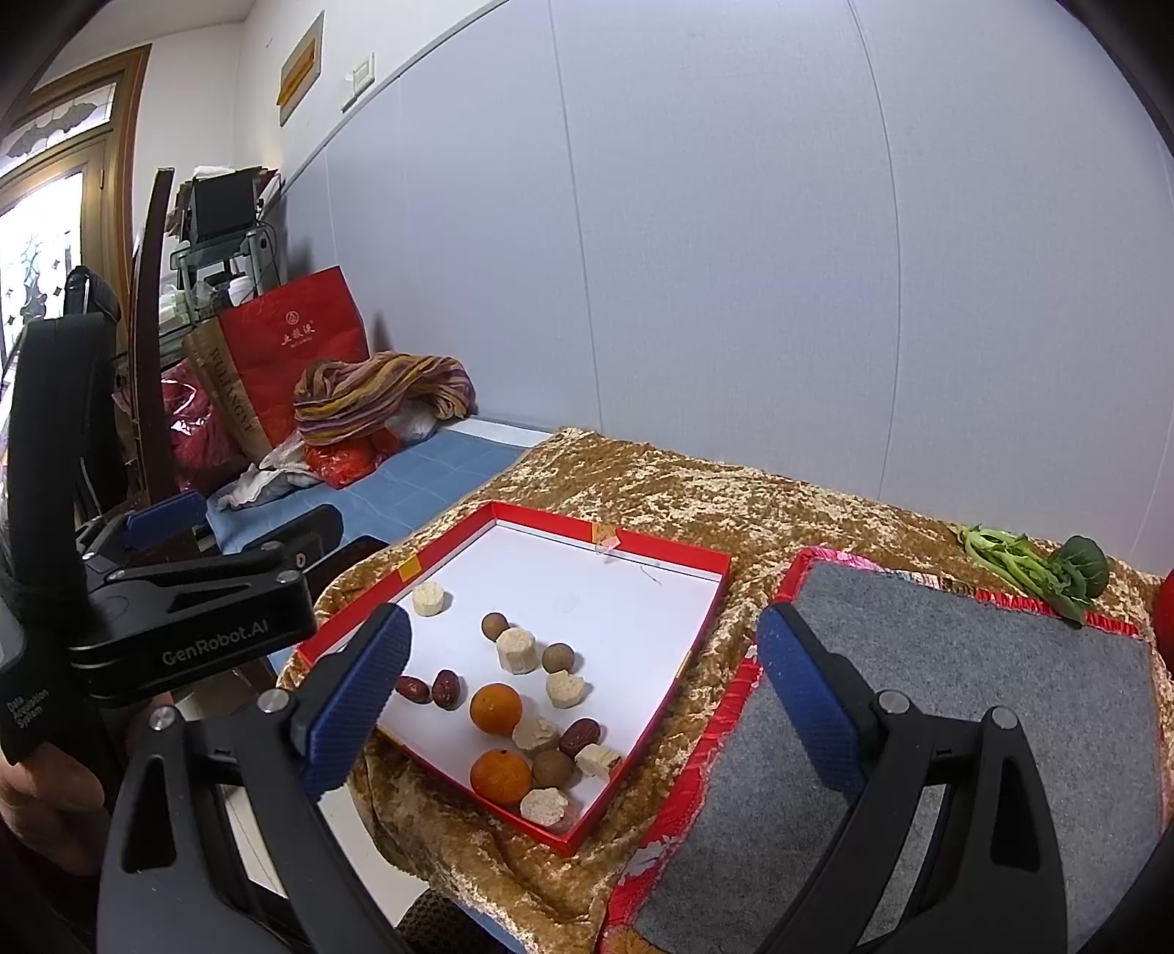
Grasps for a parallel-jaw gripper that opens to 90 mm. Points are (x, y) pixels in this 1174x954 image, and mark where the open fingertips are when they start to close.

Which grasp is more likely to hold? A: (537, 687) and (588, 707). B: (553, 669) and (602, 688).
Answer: A

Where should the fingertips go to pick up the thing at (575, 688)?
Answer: [[539, 707], [595, 681]]

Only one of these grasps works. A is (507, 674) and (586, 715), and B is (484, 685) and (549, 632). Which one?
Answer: B

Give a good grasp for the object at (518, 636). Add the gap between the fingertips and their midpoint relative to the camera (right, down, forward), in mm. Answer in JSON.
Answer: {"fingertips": [[488, 669], [552, 651]], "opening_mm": 48, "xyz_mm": [-44, 124, 303]}

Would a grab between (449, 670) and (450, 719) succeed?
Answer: Yes

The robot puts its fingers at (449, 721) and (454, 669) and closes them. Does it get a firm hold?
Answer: Yes

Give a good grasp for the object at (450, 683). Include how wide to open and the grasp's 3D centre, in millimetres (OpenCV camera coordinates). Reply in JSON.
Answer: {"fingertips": [[437, 730], [460, 663]], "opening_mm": 62, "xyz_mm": [-92, 145, 281]}

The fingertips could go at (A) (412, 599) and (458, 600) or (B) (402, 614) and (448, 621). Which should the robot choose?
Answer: A

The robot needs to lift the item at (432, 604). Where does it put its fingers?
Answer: [[404, 614], [456, 594]]

